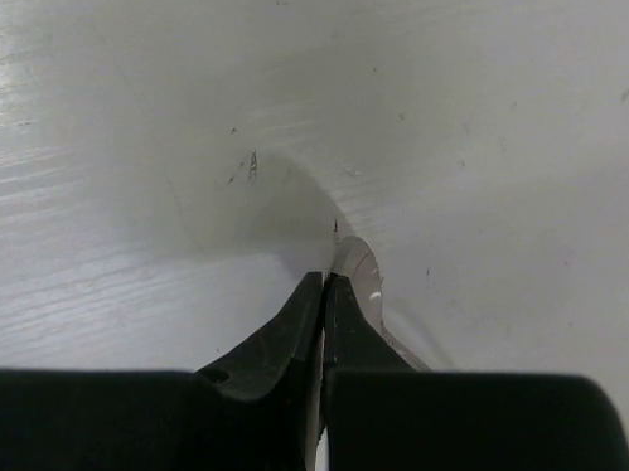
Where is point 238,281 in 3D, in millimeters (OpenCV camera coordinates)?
(-24, 15, 161)

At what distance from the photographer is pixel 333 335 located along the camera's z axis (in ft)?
0.31

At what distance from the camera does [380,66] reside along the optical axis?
143 mm

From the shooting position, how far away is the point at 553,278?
208mm

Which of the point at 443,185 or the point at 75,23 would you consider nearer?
the point at 75,23

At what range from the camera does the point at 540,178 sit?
7.09 inches

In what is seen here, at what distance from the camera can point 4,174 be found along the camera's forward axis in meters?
0.13

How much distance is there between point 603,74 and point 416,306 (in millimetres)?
109

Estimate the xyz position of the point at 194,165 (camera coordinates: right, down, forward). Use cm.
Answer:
(-3.3, -2.0, 14.0)

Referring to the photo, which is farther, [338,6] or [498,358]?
[498,358]

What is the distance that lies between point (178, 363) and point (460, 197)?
11.2cm

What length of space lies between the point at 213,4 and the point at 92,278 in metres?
0.08

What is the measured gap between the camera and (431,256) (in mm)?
181

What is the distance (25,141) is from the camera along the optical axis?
4.92 inches

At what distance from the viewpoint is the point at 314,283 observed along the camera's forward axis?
5.22 inches

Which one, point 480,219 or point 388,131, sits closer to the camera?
point 388,131

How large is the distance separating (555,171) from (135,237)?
149mm

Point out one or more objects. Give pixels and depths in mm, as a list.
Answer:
- pale utensil (361,272): 174 mm
